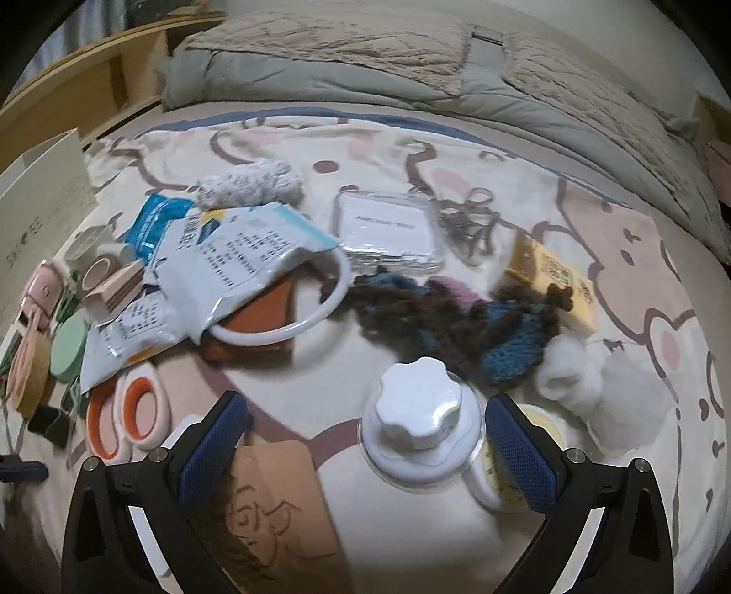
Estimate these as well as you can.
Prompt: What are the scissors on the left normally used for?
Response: They are used for cutting things such as paper or thread.

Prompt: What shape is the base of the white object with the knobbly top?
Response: Round

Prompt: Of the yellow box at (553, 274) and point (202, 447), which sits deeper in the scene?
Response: yellow box at (553, 274)

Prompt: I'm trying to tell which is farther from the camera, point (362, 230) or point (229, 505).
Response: point (362, 230)

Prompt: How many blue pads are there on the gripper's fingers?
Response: Two blue pads

